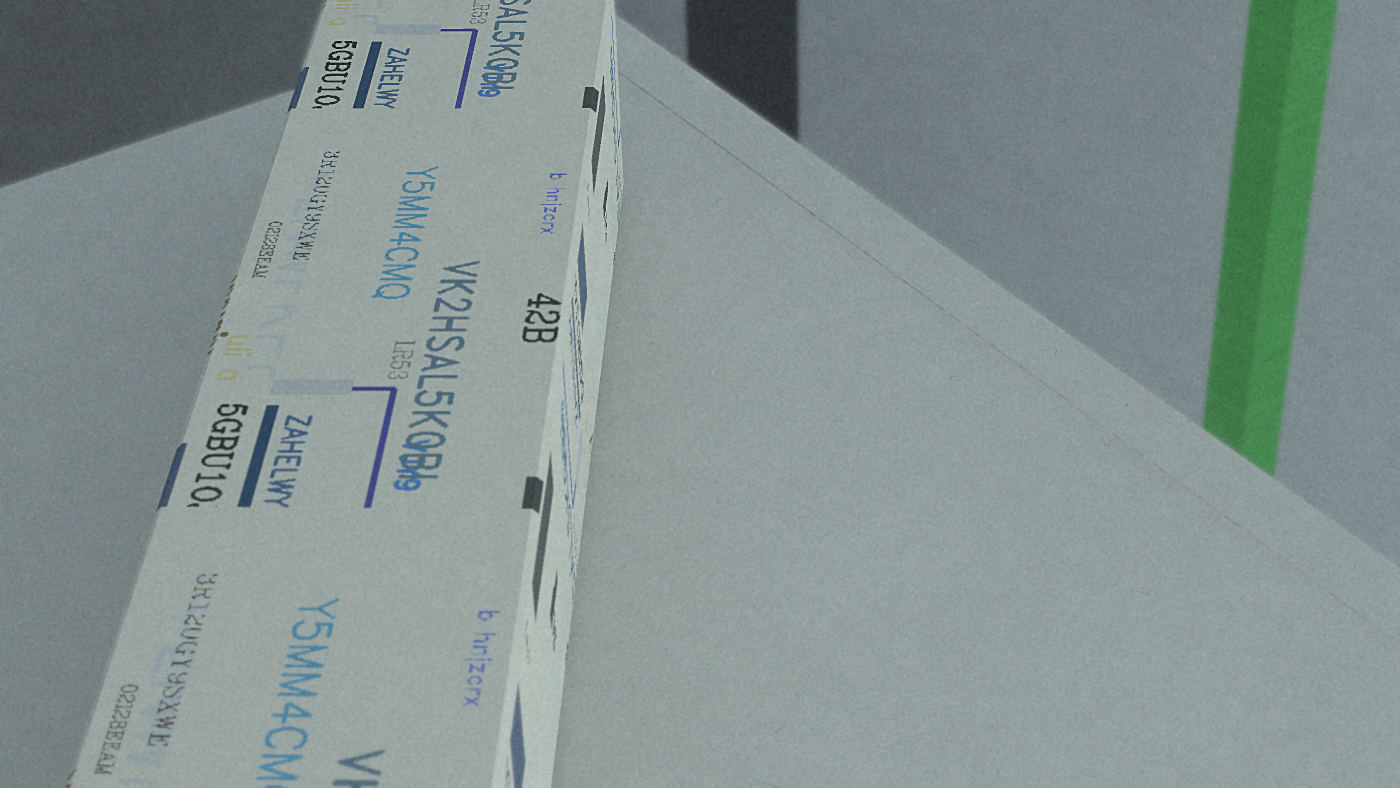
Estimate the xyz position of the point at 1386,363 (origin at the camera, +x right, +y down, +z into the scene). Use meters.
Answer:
(0.605, -0.027, 2.302)

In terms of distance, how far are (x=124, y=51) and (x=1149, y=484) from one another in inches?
101.40

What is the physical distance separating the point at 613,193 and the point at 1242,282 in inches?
62.96

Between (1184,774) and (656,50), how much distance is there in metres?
0.194

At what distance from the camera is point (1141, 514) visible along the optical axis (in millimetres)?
357

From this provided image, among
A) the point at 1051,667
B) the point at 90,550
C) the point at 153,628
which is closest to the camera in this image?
the point at 153,628

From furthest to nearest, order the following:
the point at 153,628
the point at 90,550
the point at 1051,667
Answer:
the point at 90,550
the point at 1051,667
the point at 153,628

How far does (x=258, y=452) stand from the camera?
0.312 metres

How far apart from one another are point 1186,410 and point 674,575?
195.1cm

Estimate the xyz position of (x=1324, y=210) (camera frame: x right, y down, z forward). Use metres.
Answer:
(0.598, -0.176, 2.504)

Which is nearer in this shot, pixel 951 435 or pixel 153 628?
pixel 153 628

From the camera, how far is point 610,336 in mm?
394

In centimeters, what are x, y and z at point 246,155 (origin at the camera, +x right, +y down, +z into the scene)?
(-7.6, -4.0, 44.0)

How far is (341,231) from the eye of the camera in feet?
1.151

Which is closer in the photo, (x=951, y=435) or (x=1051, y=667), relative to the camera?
(x=1051, y=667)

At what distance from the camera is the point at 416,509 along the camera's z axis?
0.303m

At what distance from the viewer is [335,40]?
1.292 ft

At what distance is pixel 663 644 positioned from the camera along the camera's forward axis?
0.338 meters

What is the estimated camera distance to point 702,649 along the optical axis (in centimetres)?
33.7

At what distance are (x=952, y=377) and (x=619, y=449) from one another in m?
0.051

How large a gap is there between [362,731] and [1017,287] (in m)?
2.168

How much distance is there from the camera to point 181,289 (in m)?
0.408
